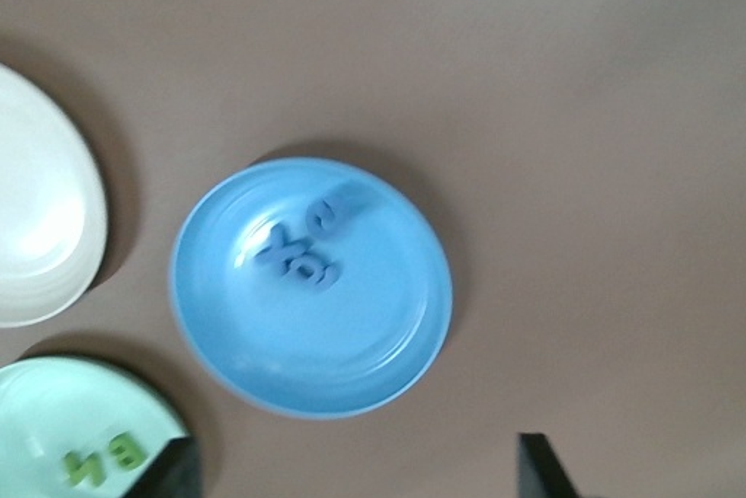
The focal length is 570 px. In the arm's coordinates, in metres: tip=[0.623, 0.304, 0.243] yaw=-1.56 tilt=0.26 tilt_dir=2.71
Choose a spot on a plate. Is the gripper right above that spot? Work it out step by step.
Plate: at (19, 216)
Going straight down, the gripper lands at: (418, 208)
Error right in the image ≈ -0.306 m
Error up in the image ≈ -0.015 m
Image right, in the arm's axes = (cos(yaw), sin(yaw)) = (cos(-1.56), sin(-1.56)) = (0.011, -1.000)
Image up, in the arm's axes = (-sin(yaw), cos(yaw)) = (1.000, 0.011)
Move = error right * image right + error up * image up = -0.306 * (0.011, -1.000) + (-0.015) * (1.000, 0.011) = (-0.018, 0.306) m
Goal = tip + move = (0.623, 0.304) + (-0.018, 0.306) = (0.605, 0.610) m
Length of the move = sqrt((-0.018)^2 + 0.306^2) = 0.307 m
Lined up (within 0.02 m)? 0.307 >= 0.02, so no
